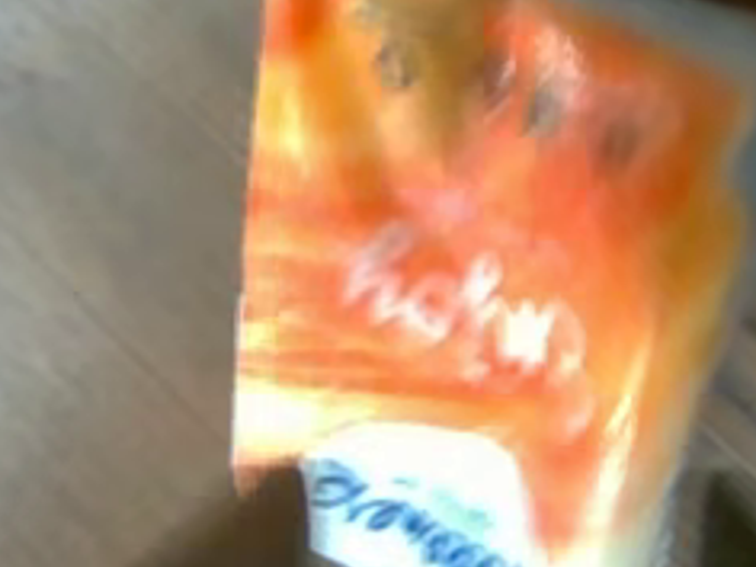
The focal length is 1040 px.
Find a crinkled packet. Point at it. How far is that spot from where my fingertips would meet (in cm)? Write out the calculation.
Where the fingertips would meet: at (472, 528), depth ≈ 9.5 cm
Crinkled packet: at (536, 120), depth ≈ 8.9 cm
Forward = object depth - fingertip depth = 8.9 - 9.5 = -0.6 cm
Right of the fingertips ≈ 0.6 cm
Down from the fingertips ≈ -3.7 cm
Distance = √(forward² + right² + down²) = √((-0.6)² + 0.6² + (-3.7)²) = 3.8 cm
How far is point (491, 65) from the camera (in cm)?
9.1
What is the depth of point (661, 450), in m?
0.09
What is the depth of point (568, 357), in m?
0.09
